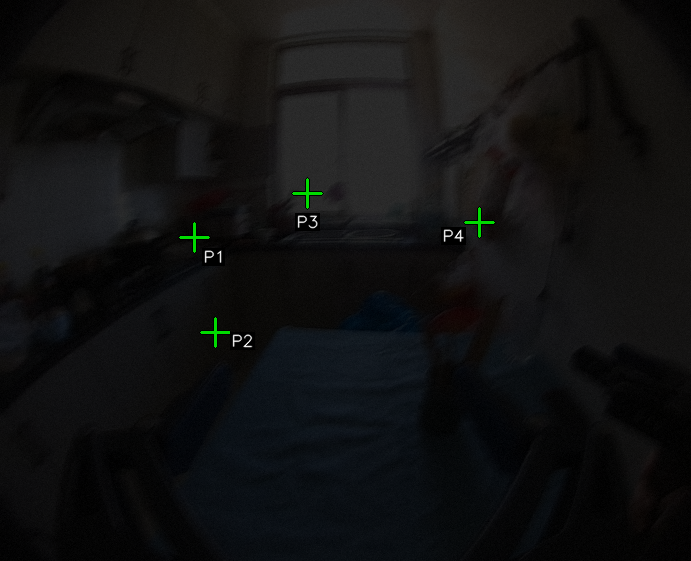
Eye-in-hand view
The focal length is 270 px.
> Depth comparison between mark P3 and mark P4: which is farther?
mark P3
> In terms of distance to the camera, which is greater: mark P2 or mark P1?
mark P1
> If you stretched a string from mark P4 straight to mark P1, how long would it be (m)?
1.87 meters
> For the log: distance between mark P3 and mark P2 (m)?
1.32 meters
